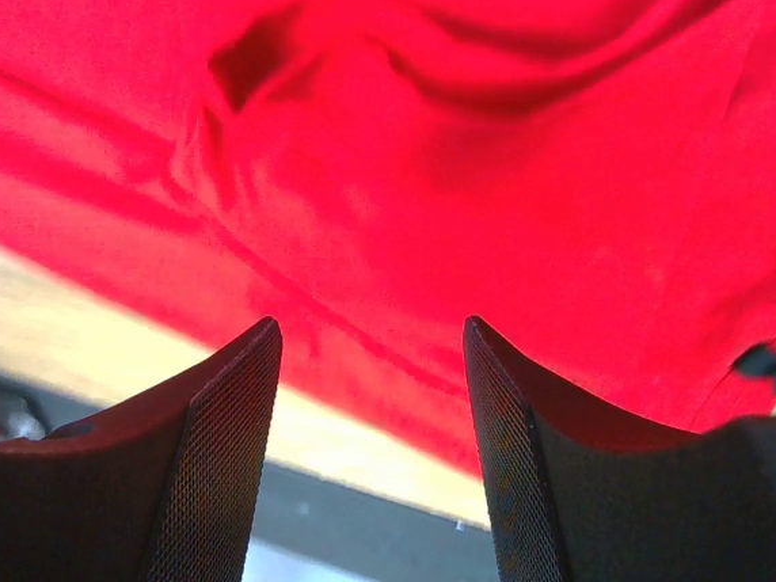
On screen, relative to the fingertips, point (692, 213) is higher.
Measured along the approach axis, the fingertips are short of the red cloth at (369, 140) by 6.2 cm.
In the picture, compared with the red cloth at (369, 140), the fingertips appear lower.
